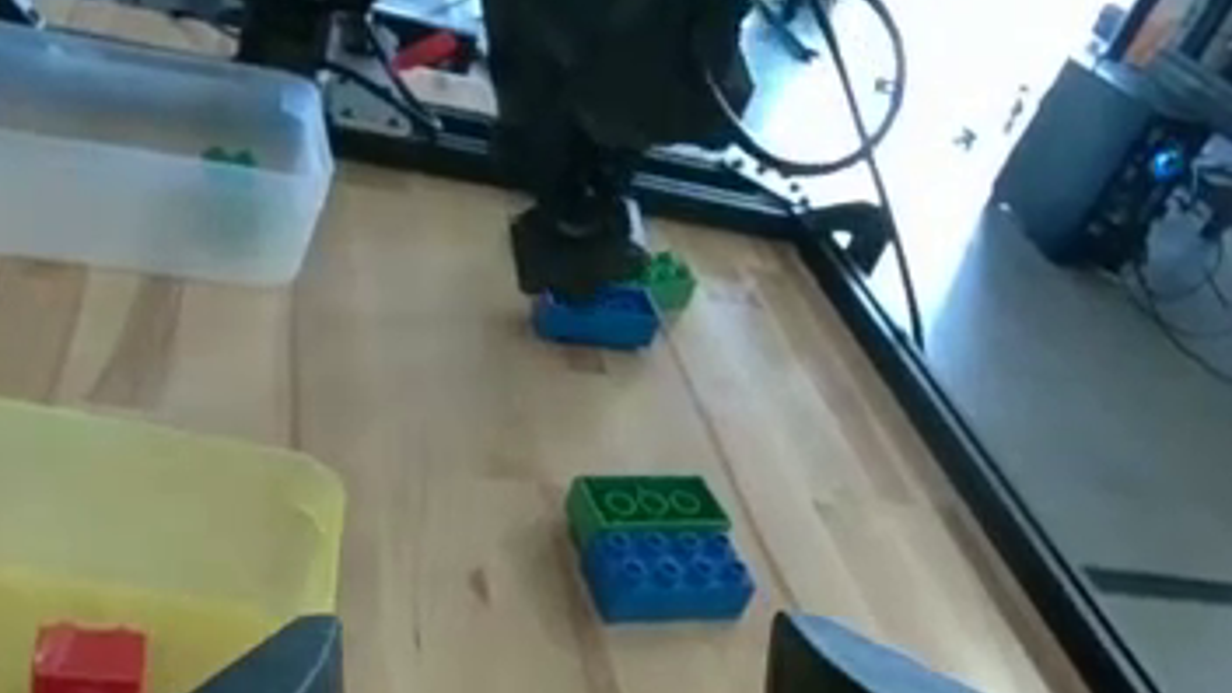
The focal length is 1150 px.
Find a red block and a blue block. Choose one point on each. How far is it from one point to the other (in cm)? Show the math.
Red block: pixel (89, 663), depth ≈ 33.7 cm
Blue block: pixel (659, 575), depth ≈ 45.3 cm
Offset in the image plane ≈ 18.6 cm
Depth offset = 45.3 - 33.7 = 11.6 cm
Distance = sqrt(offset in the image plane^2 + depth offset^2) = sqrt(18.6^2 + 11.6^2) = 21.9 cm
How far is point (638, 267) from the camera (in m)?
0.488
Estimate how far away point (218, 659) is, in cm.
39.0
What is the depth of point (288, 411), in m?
0.507
